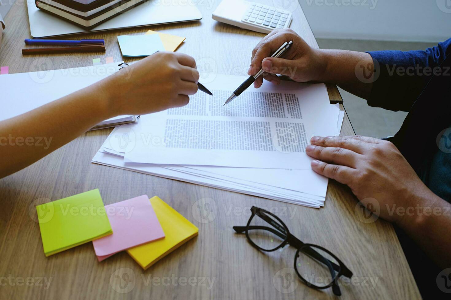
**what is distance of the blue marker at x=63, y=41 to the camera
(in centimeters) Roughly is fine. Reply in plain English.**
The z-distance from the camera to the blue marker at x=63, y=41 is 75cm.

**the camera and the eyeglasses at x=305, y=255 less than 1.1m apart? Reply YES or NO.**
YES

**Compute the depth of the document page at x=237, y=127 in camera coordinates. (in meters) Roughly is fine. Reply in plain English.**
The depth of the document page at x=237, y=127 is 0.64m.

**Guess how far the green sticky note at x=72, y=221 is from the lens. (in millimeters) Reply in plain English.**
The green sticky note at x=72, y=221 is at a depth of 517mm.

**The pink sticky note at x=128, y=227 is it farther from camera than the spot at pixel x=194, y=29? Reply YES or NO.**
NO

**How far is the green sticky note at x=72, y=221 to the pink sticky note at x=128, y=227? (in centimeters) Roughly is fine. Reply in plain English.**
The straight-line distance between the green sticky note at x=72, y=221 and the pink sticky note at x=128, y=227 is 6cm.

